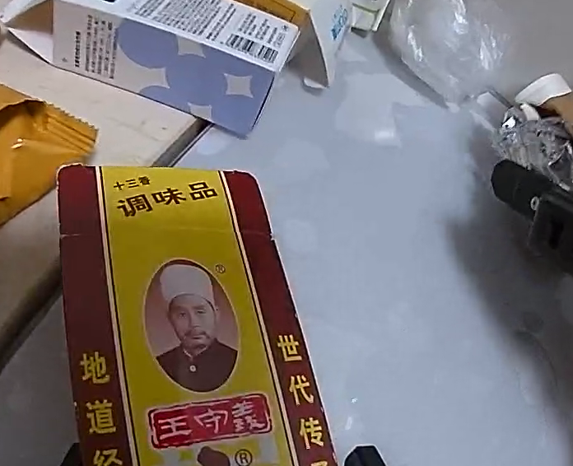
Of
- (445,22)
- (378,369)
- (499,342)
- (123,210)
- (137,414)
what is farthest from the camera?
(445,22)

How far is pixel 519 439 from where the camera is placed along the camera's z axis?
0.553ft

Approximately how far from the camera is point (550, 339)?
203 mm

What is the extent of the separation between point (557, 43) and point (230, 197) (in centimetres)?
23.2

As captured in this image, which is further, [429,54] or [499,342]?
[429,54]

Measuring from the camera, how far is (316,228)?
18.1 centimetres

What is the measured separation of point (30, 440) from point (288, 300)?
3.04 inches

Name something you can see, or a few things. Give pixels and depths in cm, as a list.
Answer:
- counter (401, 299): 17.9 cm
- red-and-yellow spice box (211, 431): 10.2 cm

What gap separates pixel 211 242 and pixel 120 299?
0.028 metres

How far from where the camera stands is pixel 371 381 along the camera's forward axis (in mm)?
157

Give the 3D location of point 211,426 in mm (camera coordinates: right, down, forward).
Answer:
(-16, 42, 102)

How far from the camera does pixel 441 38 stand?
0.766ft

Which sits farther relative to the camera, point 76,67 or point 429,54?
point 429,54

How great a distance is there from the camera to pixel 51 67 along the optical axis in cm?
17.9

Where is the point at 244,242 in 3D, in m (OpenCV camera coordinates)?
(-0.011, 0.002, 0.132)

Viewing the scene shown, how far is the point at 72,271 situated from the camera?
11.0cm

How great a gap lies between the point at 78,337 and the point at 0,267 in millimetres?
49

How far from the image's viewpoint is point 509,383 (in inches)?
7.09
